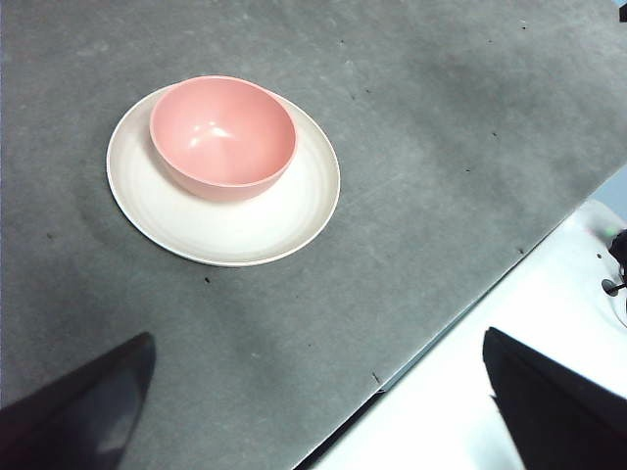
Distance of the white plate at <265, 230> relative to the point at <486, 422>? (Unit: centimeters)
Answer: roughly 24.6 centimeters
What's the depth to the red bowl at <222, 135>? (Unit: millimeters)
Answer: roughly 429 millimeters
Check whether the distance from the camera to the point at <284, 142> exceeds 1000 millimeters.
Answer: nope
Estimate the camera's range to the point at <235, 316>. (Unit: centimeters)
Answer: roughly 35.5 centimeters
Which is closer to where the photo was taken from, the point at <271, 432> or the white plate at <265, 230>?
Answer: the point at <271, 432>
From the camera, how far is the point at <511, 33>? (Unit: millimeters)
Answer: roughly 673 millimeters
